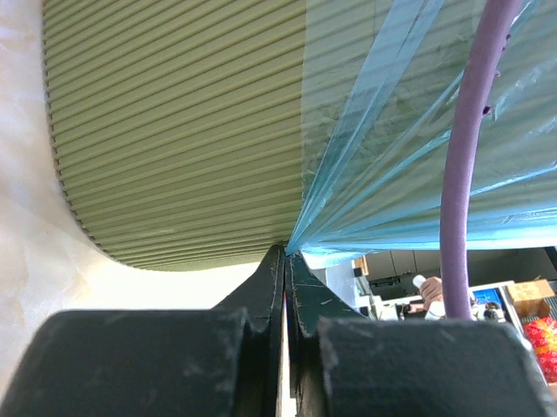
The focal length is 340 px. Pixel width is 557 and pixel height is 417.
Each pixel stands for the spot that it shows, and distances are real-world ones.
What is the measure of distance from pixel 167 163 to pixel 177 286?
102mm

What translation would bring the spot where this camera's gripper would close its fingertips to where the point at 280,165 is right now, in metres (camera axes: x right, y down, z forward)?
(-0.002, -0.036, -0.018)

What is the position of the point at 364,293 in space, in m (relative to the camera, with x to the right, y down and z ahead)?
(0.258, 0.267, 1.077)

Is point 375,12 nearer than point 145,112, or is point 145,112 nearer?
point 375,12

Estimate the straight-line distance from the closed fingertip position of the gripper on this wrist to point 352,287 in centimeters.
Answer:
85.0

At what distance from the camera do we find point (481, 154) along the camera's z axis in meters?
0.108

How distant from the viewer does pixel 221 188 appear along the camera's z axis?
13.8cm

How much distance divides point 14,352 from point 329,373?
0.134 meters

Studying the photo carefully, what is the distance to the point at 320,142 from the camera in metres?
0.124

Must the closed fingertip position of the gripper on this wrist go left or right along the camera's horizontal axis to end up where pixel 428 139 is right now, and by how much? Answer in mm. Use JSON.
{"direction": "right", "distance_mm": 48}

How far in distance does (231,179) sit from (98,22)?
0.093 meters

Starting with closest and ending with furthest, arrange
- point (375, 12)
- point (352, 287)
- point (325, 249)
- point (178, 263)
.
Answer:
point (375, 12) → point (325, 249) → point (178, 263) → point (352, 287)

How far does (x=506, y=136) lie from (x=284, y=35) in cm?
8.3

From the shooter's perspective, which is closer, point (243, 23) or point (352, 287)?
point (243, 23)

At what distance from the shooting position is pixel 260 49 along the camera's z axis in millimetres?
126

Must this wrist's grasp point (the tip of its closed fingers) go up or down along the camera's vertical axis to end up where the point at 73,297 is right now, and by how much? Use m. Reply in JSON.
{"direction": "down", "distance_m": 0.018}

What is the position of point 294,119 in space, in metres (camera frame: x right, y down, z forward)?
(0.004, -0.033, 0.126)

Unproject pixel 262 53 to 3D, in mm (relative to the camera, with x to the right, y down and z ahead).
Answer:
(-8, -58, 126)

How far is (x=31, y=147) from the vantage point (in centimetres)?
13.9

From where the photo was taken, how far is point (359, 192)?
0.396 ft

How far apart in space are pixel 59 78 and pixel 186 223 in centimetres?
8.8

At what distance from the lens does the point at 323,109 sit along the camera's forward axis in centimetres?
12.2

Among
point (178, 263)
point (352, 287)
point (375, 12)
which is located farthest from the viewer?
point (352, 287)

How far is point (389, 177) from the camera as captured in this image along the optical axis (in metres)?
0.118

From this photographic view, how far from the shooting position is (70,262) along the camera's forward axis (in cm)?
14.4

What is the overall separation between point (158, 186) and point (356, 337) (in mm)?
125
